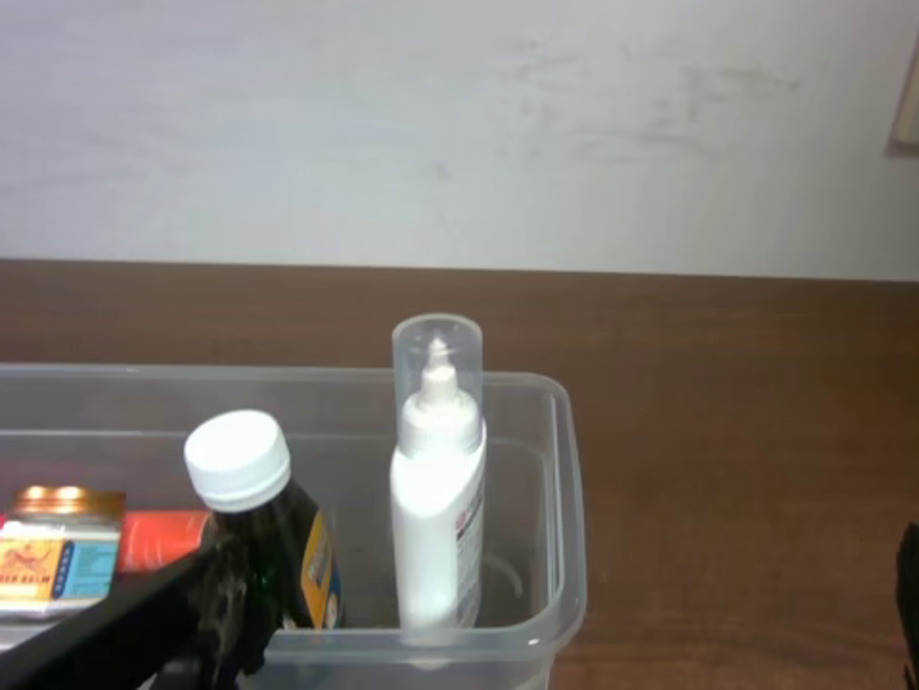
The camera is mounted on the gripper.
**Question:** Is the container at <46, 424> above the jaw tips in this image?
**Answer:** Yes

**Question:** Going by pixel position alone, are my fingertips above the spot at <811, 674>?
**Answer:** Yes

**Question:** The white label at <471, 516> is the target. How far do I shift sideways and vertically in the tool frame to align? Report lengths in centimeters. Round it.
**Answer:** 3 centimeters left / 8 centimeters down

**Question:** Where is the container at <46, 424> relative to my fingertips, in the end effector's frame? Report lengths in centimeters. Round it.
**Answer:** 23 centimeters left / 8 centimeters down / 16 centimeters forward

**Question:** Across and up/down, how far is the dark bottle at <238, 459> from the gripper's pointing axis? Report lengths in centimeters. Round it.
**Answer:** 10 centimeters left / 4 centimeters down

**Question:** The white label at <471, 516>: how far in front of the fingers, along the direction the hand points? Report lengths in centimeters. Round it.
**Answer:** Approximately 10 centimeters

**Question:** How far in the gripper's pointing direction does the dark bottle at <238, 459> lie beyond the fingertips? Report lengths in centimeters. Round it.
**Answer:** Approximately 9 centimeters

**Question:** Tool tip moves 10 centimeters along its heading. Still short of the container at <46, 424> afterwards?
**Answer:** Yes

